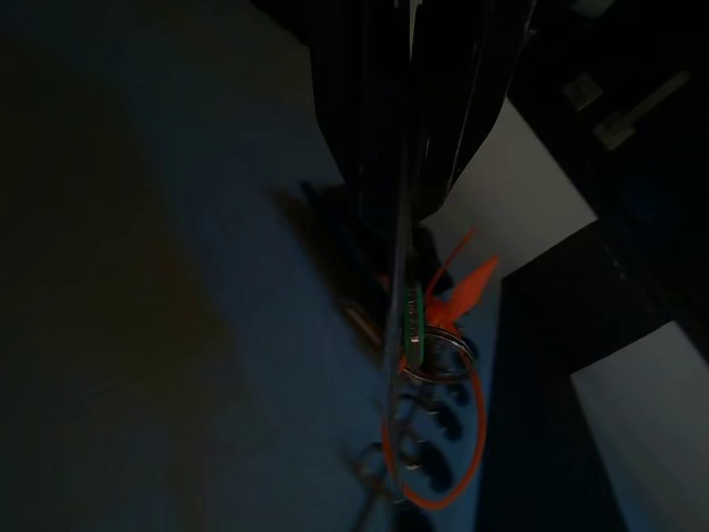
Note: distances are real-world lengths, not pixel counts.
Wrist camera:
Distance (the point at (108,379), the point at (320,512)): 8 cm.
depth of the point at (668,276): 79 cm.
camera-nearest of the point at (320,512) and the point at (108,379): The point at (108,379).
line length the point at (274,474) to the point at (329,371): 6 cm.
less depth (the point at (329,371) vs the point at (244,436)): The point at (244,436).
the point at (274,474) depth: 13 cm.
